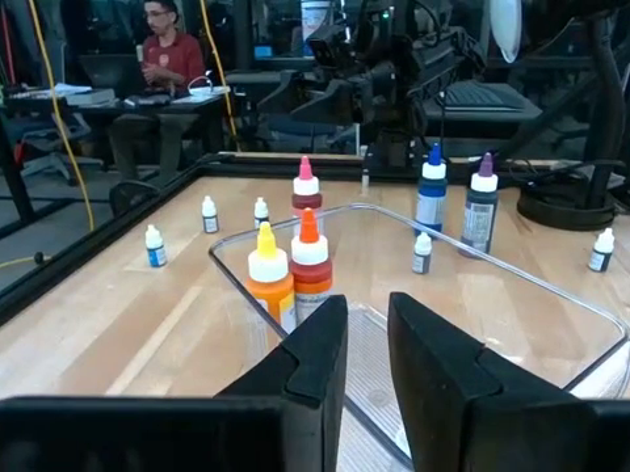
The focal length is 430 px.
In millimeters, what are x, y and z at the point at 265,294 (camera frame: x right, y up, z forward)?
(-36, -44, 318)

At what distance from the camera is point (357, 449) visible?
270 millimetres

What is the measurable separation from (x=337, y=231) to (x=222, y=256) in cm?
15.6

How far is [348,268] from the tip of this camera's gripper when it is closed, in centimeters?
37.8

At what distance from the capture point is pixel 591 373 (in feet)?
1.062

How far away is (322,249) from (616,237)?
17.74 inches

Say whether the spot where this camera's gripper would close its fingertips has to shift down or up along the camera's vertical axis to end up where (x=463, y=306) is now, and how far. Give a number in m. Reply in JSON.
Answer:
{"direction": "down", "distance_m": 0.049}

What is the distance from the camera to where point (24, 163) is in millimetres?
3140

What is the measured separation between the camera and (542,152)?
0.806 m

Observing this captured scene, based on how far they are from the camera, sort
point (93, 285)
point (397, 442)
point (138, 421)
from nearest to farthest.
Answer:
1. point (138, 421)
2. point (397, 442)
3. point (93, 285)

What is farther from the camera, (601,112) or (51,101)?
(51,101)

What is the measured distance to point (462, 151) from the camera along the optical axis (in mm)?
1021

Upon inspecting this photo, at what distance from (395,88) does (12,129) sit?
132.58 inches

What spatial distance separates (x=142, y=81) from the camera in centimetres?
233.4

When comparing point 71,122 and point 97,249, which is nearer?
point 97,249

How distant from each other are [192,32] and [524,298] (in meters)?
2.286

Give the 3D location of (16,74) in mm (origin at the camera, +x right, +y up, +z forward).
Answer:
(-1964, 1067, 2860)

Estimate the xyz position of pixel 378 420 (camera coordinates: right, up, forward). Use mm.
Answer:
(44, -127, 290)

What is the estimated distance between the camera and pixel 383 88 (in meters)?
0.593

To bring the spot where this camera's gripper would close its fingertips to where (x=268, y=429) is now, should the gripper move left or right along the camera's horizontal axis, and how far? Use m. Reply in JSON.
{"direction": "left", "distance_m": 0.018}

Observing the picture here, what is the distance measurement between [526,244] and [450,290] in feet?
0.543

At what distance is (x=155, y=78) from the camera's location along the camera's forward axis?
222.9cm

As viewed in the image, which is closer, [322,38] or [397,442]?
[397,442]

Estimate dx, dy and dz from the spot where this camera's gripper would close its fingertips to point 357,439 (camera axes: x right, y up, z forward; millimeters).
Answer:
(14, -114, 167)

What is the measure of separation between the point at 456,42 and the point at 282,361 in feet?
2.129

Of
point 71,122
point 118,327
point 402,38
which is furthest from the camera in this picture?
point 71,122

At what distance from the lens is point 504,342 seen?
1.182 ft
